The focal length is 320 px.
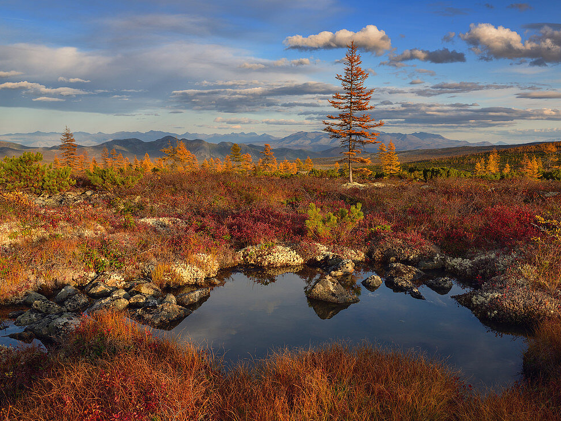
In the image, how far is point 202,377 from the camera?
5071mm

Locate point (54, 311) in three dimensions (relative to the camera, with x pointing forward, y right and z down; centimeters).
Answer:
(841, -581, 259)

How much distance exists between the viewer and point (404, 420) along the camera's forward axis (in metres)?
4.06

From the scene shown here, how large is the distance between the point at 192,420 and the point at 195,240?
348 inches

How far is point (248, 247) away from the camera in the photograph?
41.7 ft

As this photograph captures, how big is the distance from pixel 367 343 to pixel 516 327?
3828 millimetres

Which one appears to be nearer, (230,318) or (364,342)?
(364,342)

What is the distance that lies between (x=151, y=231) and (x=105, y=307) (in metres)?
5.13

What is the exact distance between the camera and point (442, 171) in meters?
30.5

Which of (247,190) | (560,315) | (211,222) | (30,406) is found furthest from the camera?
(247,190)

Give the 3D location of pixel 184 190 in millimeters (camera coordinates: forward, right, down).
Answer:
(18650, -5509, -1137)

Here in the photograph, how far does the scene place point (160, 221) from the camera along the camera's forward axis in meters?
14.6

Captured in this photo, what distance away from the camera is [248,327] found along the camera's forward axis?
7.85 meters

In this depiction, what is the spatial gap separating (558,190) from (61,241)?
23449mm

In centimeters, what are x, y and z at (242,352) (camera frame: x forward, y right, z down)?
(672, -80, 297)

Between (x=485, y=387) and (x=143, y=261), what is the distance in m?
10.4

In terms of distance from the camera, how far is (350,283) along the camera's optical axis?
10515mm

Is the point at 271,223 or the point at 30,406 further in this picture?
the point at 271,223

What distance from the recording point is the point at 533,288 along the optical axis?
26.6 feet

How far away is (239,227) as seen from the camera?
557 inches

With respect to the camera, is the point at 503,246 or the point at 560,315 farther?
the point at 503,246

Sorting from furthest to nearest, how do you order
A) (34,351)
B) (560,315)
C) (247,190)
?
(247,190) → (560,315) → (34,351)

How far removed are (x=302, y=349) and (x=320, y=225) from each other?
286 inches
